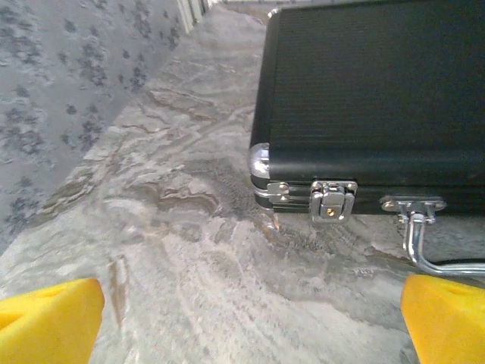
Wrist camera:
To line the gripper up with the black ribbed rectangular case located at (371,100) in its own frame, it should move 0.078m right and 0.037m up.
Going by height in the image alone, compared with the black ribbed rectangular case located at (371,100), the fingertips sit lower.
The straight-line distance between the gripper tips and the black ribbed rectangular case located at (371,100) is 0.154m.
